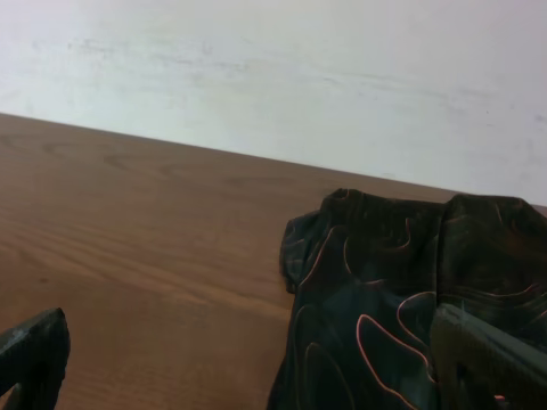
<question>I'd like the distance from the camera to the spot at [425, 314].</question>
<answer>0.334 m from the camera.</answer>
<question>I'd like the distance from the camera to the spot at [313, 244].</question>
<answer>0.400 m from the camera.</answer>
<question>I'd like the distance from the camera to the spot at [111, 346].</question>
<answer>0.275 m from the camera.</answer>
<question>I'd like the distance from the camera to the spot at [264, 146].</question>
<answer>0.611 m from the camera.</answer>
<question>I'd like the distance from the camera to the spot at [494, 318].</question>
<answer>0.332 m from the camera.</answer>
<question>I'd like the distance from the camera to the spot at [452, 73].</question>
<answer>0.518 m from the camera.</answer>
